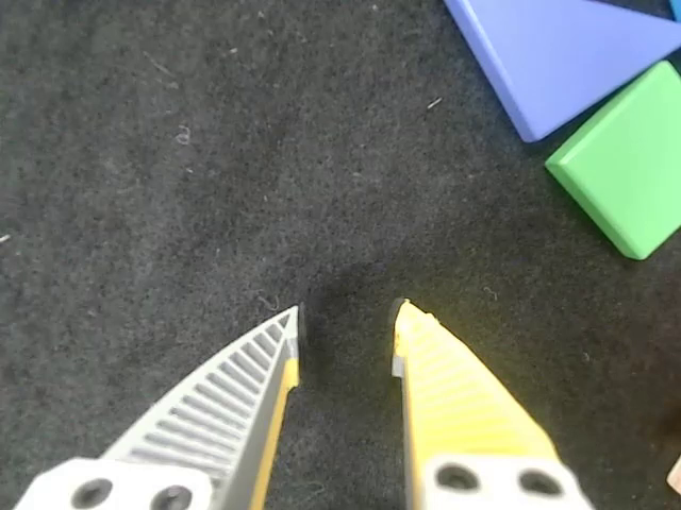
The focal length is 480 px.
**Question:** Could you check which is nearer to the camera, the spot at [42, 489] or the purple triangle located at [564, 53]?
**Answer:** The spot at [42, 489].

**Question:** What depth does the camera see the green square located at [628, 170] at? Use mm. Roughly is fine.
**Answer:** Roughly 119 mm.

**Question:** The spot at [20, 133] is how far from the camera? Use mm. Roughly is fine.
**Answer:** 122 mm.

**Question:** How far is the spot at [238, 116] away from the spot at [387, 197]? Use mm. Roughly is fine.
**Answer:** Estimated: 44 mm.

